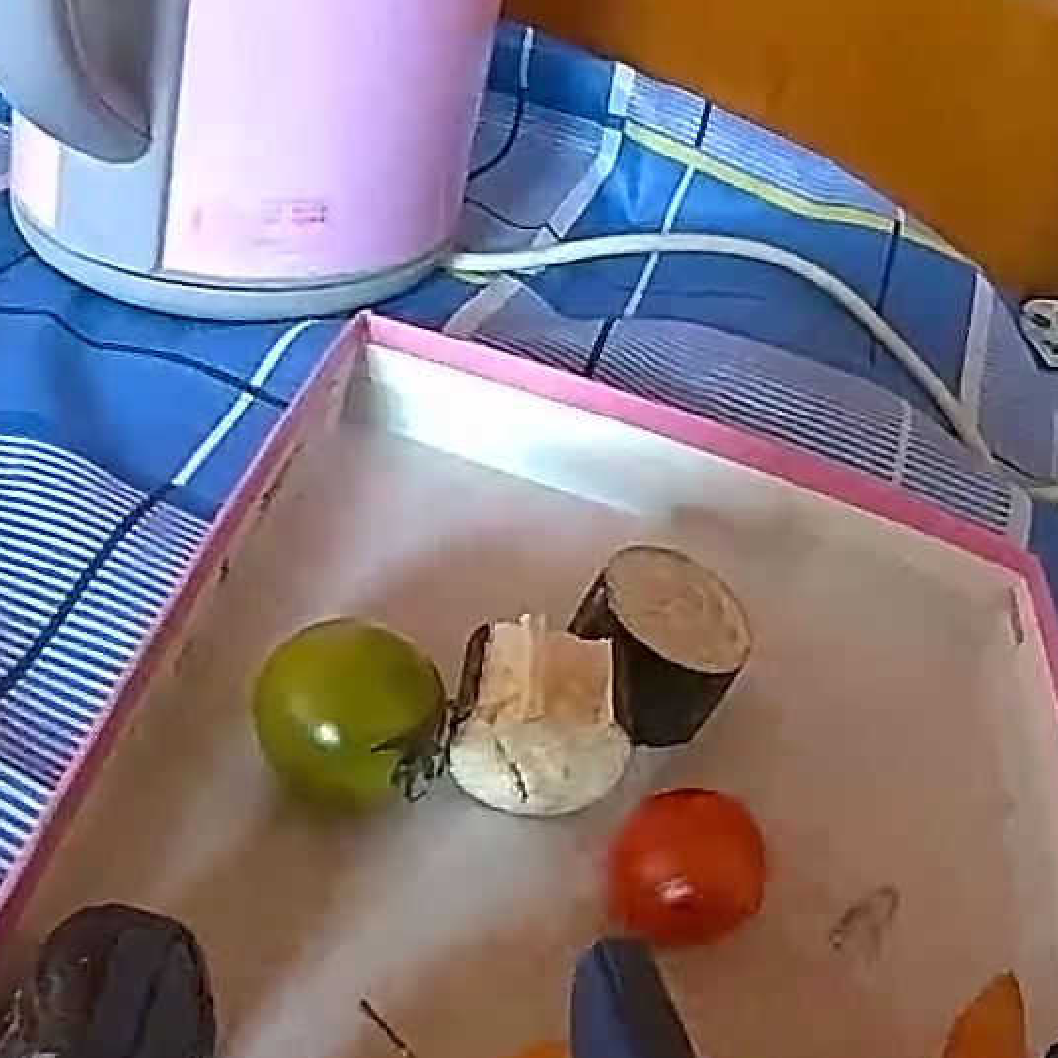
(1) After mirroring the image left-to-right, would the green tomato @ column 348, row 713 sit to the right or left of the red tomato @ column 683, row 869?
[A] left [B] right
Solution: [B]
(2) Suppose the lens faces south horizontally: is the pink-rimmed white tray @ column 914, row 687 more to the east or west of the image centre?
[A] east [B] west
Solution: [B]
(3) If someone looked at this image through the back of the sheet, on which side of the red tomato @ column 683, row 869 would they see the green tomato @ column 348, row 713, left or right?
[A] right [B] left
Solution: [A]
